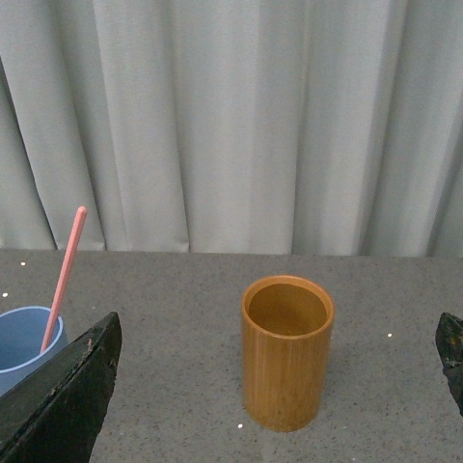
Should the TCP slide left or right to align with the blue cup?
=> Left
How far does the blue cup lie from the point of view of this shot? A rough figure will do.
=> 350 millimetres
